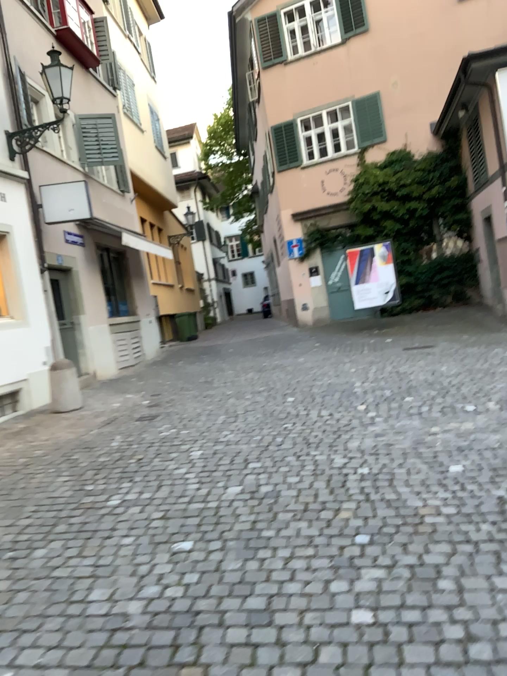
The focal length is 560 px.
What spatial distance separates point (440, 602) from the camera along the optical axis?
7.39 feet

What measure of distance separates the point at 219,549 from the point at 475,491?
1.55 metres

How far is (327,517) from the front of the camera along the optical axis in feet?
10.3

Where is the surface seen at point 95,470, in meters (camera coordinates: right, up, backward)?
(-1.22, -1.08, -4.37)

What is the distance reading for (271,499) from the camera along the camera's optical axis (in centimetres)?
347

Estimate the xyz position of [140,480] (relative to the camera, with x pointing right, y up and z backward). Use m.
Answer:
(-0.81, -1.08, -4.04)

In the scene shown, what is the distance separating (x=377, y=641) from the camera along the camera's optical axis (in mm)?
2061

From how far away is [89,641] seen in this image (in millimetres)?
2246

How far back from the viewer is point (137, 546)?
3.02 meters

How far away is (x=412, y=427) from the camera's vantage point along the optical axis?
15.4 ft

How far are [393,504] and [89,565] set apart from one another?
168 centimetres

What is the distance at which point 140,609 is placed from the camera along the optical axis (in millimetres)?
2422

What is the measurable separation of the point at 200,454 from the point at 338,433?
3.79 ft

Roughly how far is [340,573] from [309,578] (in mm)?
146

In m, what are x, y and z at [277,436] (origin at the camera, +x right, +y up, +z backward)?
(0.21, -0.89, -4.79)

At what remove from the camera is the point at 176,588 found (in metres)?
2.55
